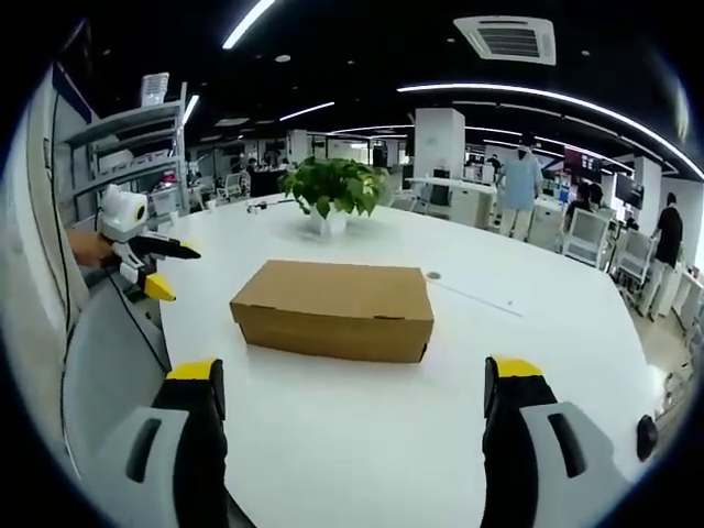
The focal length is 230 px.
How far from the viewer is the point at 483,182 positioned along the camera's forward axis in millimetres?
4317

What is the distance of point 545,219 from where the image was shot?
2.03 m

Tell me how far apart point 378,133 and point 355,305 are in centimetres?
621.1

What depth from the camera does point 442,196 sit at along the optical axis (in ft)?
14.20

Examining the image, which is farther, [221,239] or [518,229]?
[518,229]

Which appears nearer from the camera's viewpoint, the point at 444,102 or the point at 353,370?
the point at 353,370

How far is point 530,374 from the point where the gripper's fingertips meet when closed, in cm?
8.8

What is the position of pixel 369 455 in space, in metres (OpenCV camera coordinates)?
(0.018, 0.221, 0.192)

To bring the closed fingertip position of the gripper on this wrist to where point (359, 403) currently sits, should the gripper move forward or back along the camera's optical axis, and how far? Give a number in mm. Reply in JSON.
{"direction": "forward", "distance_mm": 135}

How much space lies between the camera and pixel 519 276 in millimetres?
553

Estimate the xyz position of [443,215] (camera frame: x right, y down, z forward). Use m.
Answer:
(1.634, -0.816, 3.902)

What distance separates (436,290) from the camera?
1.673ft

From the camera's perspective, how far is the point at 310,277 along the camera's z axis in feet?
1.26

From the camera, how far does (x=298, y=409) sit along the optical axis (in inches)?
9.81

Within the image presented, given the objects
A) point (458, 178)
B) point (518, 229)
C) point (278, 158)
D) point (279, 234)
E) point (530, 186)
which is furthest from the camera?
point (278, 158)

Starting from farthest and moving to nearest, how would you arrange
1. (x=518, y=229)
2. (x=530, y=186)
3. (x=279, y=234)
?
(x=518, y=229), (x=530, y=186), (x=279, y=234)

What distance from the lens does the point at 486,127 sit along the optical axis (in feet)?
15.23

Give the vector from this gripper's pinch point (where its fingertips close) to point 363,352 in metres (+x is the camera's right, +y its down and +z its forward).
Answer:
(0.004, 0.080, 0.194)

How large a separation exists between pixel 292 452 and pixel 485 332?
375mm

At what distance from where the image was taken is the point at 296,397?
10.53 inches

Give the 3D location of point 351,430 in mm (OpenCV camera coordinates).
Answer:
(-2, 205, 225)

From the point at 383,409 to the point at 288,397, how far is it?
127 mm

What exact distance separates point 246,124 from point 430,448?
7.28 meters

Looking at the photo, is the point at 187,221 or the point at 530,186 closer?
the point at 187,221

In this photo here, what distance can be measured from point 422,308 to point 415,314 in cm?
1.7

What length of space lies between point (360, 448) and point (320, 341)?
0.16m

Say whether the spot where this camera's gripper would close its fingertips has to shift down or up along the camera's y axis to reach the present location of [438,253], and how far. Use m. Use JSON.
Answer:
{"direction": "up", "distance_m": 0.077}
